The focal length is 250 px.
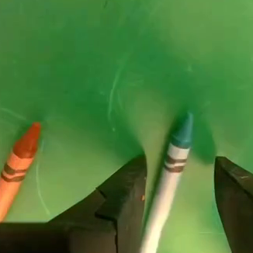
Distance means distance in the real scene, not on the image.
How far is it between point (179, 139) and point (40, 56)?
0.190ft

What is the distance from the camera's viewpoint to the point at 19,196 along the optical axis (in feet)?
0.360

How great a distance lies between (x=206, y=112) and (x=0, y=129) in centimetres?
7.7

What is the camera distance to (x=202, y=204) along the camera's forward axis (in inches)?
4.58

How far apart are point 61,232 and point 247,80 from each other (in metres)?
0.085

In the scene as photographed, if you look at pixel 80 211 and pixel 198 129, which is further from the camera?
pixel 198 129

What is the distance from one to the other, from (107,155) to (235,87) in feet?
0.187

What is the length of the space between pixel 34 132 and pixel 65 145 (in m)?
0.012

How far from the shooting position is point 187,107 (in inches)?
3.77

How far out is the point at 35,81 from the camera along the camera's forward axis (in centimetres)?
9.0

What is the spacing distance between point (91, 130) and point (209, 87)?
0.048 m

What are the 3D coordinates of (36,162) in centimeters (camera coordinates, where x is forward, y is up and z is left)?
(10.4, -1.4, 3.5)

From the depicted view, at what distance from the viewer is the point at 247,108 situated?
96 mm

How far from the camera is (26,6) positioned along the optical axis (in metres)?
0.081

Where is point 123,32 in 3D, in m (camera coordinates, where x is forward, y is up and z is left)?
(0.084, 0.031, 0.001)

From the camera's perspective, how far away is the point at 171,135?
10.0cm

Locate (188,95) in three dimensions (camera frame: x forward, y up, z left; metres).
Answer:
(0.094, 0.012, -0.023)

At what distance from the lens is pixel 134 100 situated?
9.4cm

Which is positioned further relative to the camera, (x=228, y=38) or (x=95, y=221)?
(x=228, y=38)

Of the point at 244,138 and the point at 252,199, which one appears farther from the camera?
the point at 244,138

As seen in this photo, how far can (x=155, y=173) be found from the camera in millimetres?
108
